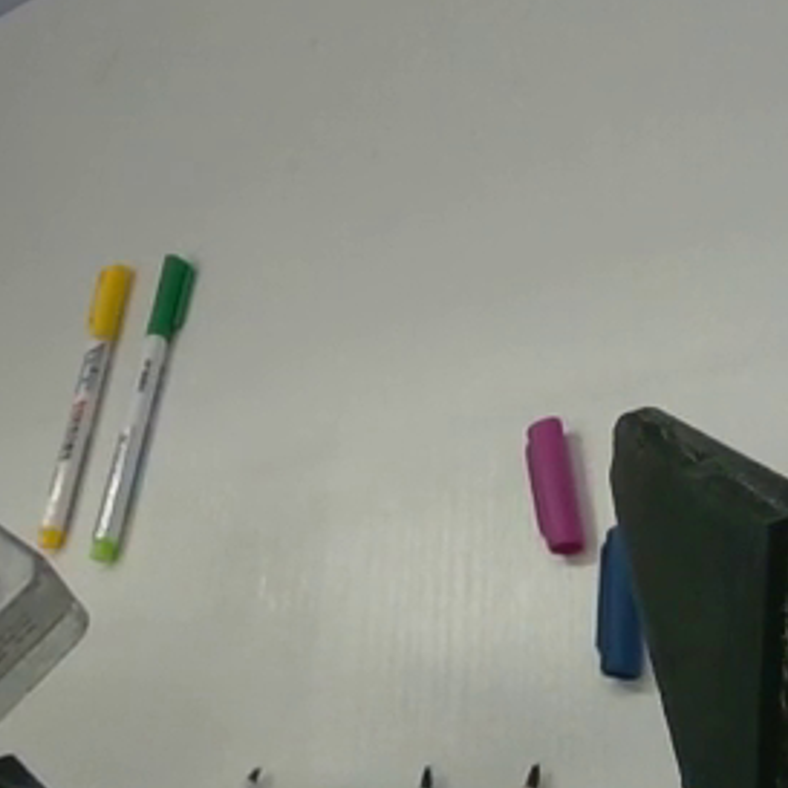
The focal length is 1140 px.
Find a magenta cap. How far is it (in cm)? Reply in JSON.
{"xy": [546, 451], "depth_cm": 34.8}
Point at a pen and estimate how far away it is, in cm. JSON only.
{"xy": [177, 272], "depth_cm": 51.5}
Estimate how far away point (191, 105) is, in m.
0.59
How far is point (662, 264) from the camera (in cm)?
36.6
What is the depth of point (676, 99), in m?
0.40
